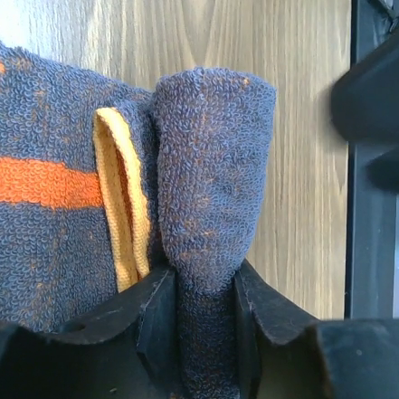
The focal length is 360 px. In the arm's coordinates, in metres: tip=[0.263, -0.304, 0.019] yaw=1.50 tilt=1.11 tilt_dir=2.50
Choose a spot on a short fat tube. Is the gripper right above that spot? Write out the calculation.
Short fat tube: pixel (211, 154)
Spot straight below the gripper: (189, 258)
Error right in the image ≈ -0.025 m (as if seen from straight overhead; perspective puts the point's pixel right of the landing spot)
Error up in the image ≈ 0.038 m
Image right, in the arm's axes = (cos(yaw), sin(yaw)) = (cos(1.50), sin(1.50)) = (0.071, 0.997)
Image up, in the arm's axes = (-sin(yaw), cos(yaw)) = (-0.997, 0.071)
Move = error right · image right + error up · image up = -0.025 · (0.071, 0.997) + 0.038 · (-0.997, 0.071) = (-0.040, -0.022) m
Target = tip + move = (0.263, -0.304) + (-0.040, -0.022) = (0.223, -0.326) m
Length of the move = √((-0.040)² + (-0.022)²) = 0.046 m
Lined up (within 0.02 m)? 0.046 ≥ 0.02, so no
